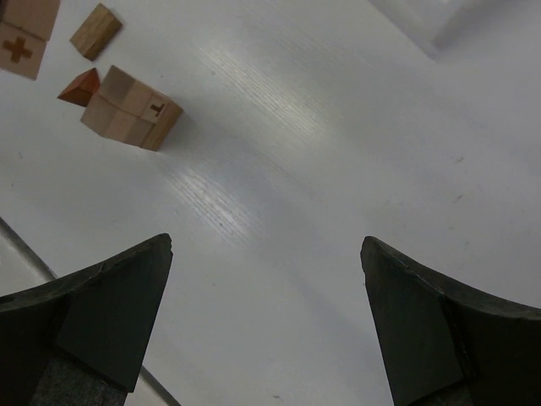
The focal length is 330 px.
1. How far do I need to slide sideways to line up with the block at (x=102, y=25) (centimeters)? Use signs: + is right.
-20.0
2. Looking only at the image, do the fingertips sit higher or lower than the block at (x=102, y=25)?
lower
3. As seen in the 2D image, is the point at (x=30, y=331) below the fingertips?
yes
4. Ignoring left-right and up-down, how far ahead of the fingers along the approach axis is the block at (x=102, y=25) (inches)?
12.5
